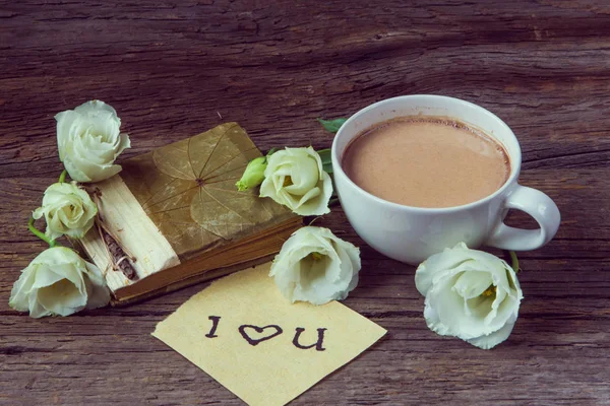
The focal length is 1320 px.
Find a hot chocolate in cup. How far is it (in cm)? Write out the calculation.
Position in the image: (433, 220)
Opposite edges: (333, 159), (559, 220)
Apparent span = √((559 − 333)² + (220 − 159)²) = 234 px
Real span ≈ 13.3 cm
Distance from the camera = focal length × real span ÷ apparent span = 1320 × 13.3 ÷ 234 = 75.0 cm
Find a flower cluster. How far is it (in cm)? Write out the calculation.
Position in the image: (72, 216)
Opposite edges: (50, 314), (99, 100)
Apparent span = √((99 − 50)² + (314 − 100)²) = 220 px
Real span ≈ 12.8 cm
Distance from the camera = focal length × real span ÷ apparent span = 1320 × 12.8 ÷ 220 = 76.8 cm
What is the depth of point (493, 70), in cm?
98.1
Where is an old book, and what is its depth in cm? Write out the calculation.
Position in the image: (183, 216)
Opposite edges: (89, 257), (256, 190)
Apparent span = √((256 − 89)² + (257 − 190)²) = 180 px
Real span ≈ 10.7 cm
Distance from the camera = focal length × real span ÷ apparent span = 1320 × 10.7 ÷ 180 = 78.5 cm
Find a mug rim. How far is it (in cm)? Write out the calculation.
Position in the image: (416, 208)
Opposite edges: (332, 145), (520, 163)
Apparent span = √((520 − 332)² + (163 − 145)²) = 189 px
Real span ≈ 10.9 cm
Distance from the camera = focal length × real span ÷ apparent span = 1320 × 10.9 ÷ 189 = 76.1 cm
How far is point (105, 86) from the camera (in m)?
0.972
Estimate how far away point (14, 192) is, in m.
0.855
